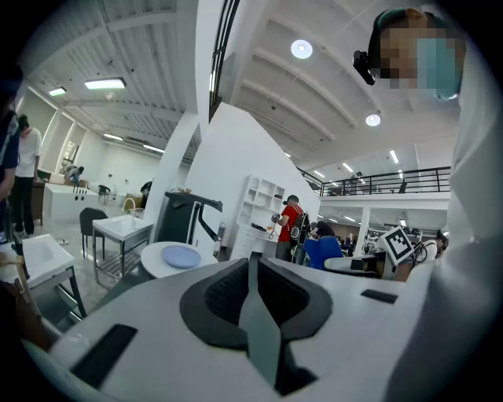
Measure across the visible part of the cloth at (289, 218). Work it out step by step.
Physical span ~ 57.1 cm
Opposite edges: (280, 241), (295, 205)
Apparent span = sqrt((295 - 280)**2 + (241 - 205)**2) = 39 px
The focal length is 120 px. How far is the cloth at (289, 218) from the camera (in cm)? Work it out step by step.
Distance = focal length * physical span / apparent span = 120 * 57.1 / 39 = 175.7 cm
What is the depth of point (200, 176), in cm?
251.8
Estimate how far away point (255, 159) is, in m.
2.923
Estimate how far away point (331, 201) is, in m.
5.145
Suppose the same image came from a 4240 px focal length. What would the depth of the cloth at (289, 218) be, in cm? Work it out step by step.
Distance = focal length * physical span / apparent span = 4240 * 57.1 / 39 = 6207.8 cm
